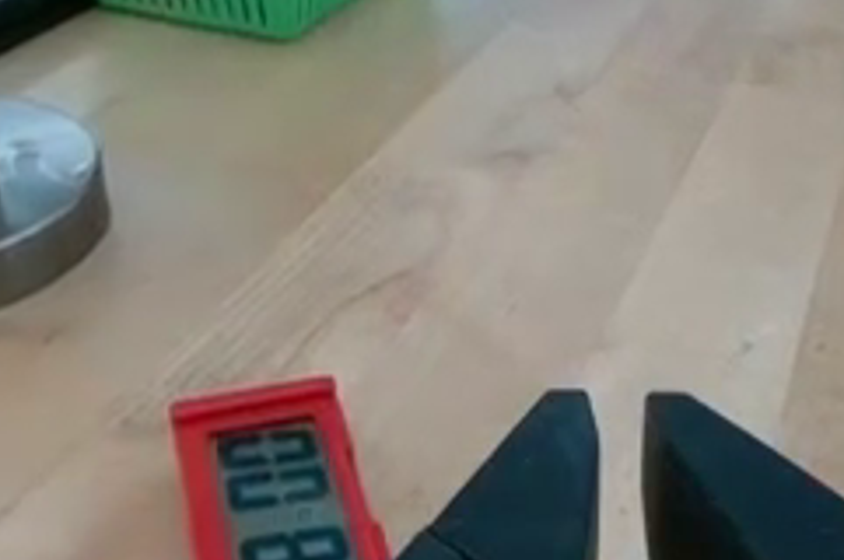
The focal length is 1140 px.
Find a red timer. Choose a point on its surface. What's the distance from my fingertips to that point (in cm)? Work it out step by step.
Where the fingertips would meet: at (611, 430), depth ≈ 11.0 cm
Red timer: at (292, 547), depth ≈ 20.7 cm
Ahead = object depth - fingertip depth = 20.7 - 11.0 = 9.7 cm
Right of the fingertips ≈ -4.9 cm
Down from the fingertips ≈ 3.8 cm
Straight-line distance = sqrt(ahead^2 + right^2 + down^2) = sqrt(9.7^2 + (-4.9)^2 + 3.8^2) = 11.5 cm
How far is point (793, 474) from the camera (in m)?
0.086
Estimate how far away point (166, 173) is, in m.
0.346
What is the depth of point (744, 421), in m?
0.258
